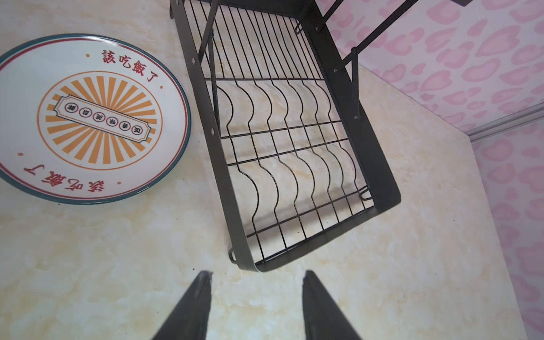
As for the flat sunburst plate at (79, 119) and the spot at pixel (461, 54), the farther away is the spot at pixel (461, 54).
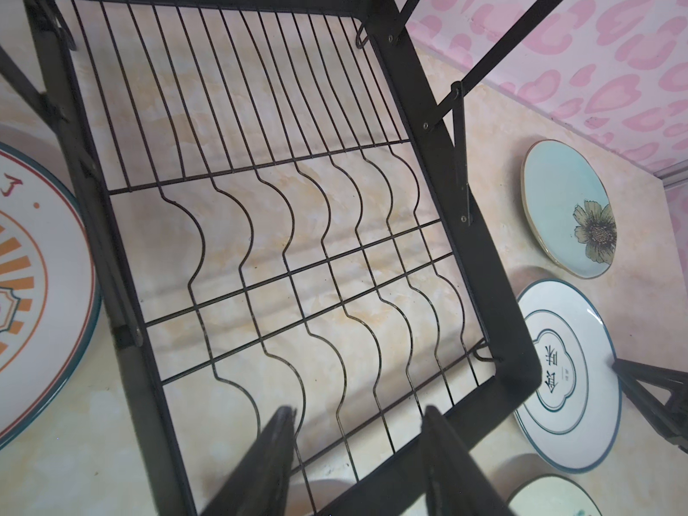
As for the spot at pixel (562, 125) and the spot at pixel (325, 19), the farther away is the spot at pixel (562, 125).
